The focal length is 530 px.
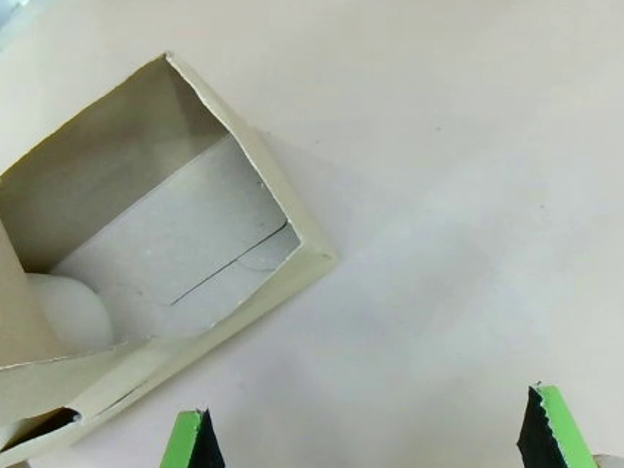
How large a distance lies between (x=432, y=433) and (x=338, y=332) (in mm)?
63

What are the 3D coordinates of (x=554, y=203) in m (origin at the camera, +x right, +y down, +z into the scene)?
(0.111, -0.016, 0.228)

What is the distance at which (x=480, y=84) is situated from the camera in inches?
9.52

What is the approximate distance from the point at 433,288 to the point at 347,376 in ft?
0.18

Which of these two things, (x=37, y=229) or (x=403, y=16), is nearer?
(x=37, y=229)

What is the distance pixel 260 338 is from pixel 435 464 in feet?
0.33

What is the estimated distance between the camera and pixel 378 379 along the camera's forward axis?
23.1 cm

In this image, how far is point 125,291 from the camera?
25.9 centimetres

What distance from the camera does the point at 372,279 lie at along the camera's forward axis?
238mm

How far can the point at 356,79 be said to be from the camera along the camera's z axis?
0.25 m

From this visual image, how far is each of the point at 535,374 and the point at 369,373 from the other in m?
0.07

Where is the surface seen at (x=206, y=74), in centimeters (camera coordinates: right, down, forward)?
(-5.6, -8.4, 26.9)

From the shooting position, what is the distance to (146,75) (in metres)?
0.18

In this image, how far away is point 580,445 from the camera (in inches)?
3.90

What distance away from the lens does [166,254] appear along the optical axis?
25.7 cm

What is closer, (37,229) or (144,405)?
(37,229)

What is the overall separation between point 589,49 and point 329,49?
5.21 inches

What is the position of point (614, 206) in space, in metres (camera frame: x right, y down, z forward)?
(0.141, -0.016, 0.222)

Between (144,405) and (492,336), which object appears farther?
(144,405)

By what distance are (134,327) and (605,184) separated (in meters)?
0.24

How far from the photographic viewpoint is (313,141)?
252 millimetres
